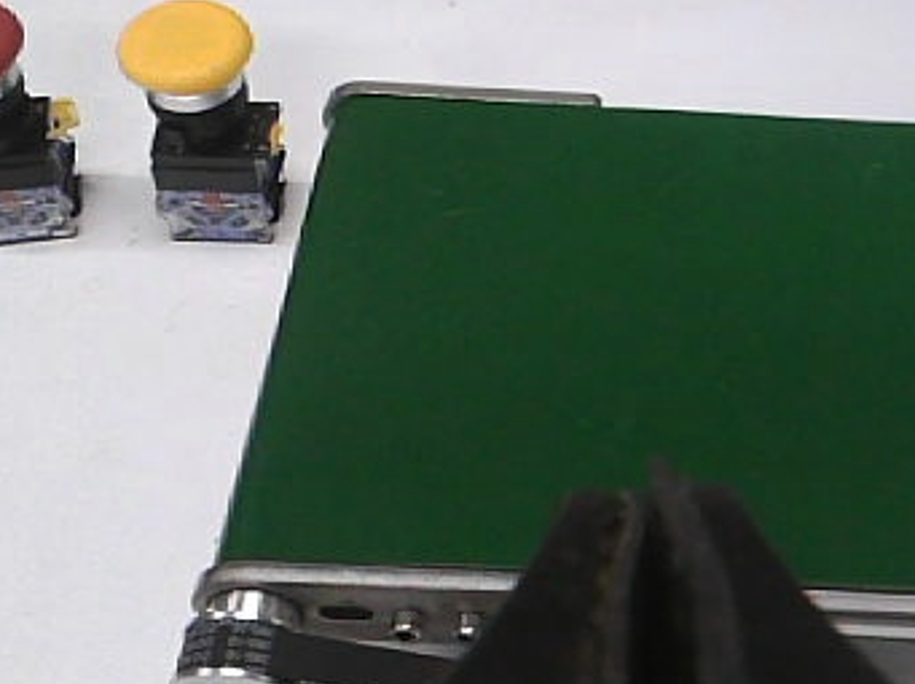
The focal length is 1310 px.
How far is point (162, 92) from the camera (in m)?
0.377
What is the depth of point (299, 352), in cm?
32.6
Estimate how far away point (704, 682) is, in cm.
8.6
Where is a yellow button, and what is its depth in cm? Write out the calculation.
Location: (181, 49)
Edges: (119, 48), (250, 48)
Span in the image = 250 − 119 = 131 px
True span ≈ 3.7 cm
Distance from the camera = focal length × true span ÷ span in the image = 1310 × 3.7 ÷ 131 = 37.0 cm
